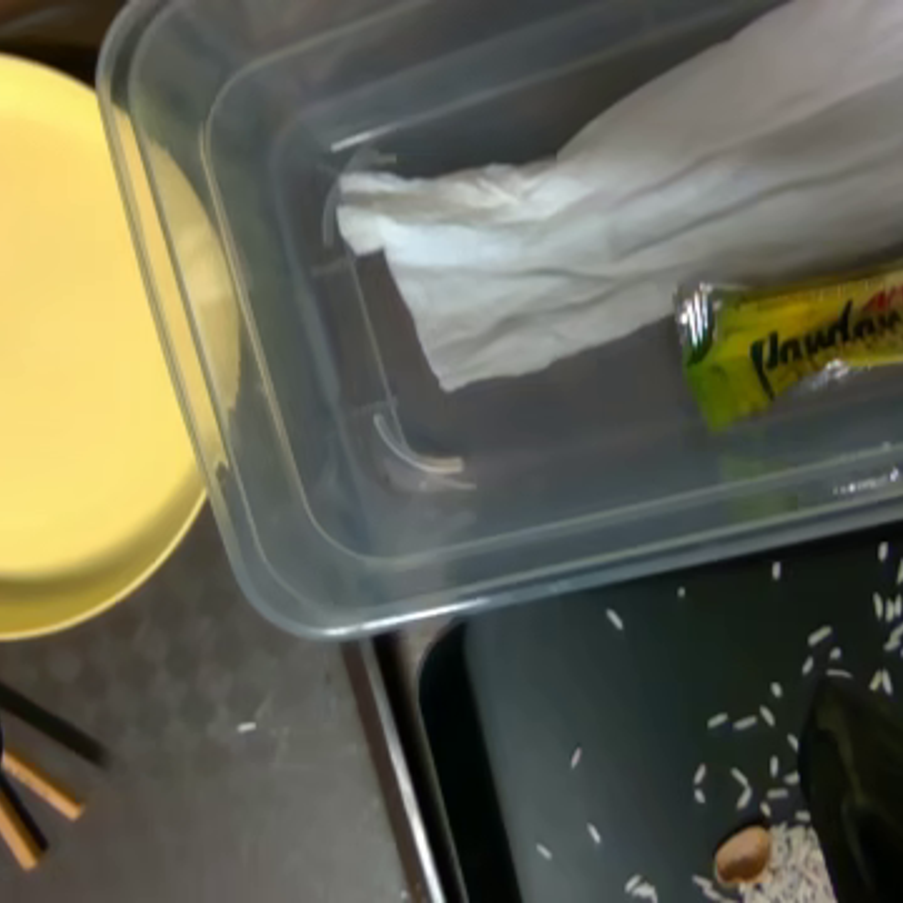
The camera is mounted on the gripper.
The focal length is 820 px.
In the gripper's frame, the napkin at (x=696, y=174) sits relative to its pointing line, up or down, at 5 cm up.
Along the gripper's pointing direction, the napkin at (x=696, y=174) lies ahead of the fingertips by 16 cm.
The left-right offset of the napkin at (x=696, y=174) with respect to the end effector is 8 cm right.
